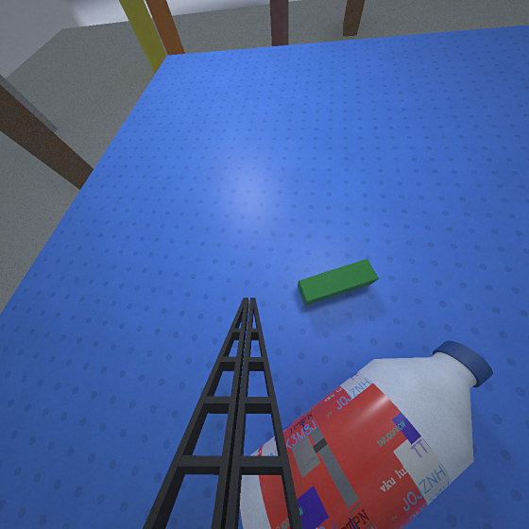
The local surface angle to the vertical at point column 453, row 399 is 60°.
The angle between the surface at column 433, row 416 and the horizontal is 9°.
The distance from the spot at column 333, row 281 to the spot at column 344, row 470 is 13.5 cm.
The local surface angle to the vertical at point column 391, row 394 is 50°.
